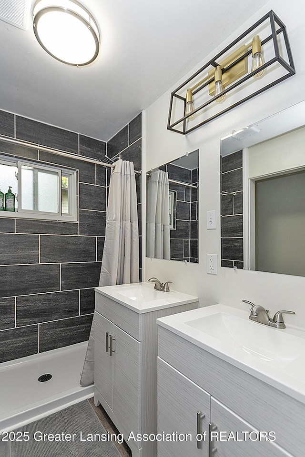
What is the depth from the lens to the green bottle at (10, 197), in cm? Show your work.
Opposite edges: (9, 186), (9, 211)
Actual size across the view ≈ 24.0 cm
Apparent size = 211 − 186 = 25 px
Focal length ≈ 240 px
Distance from the camera = focal length × actual size ÷ apparent size = 240 × 24.0 ÷ 25 = 230.4 cm
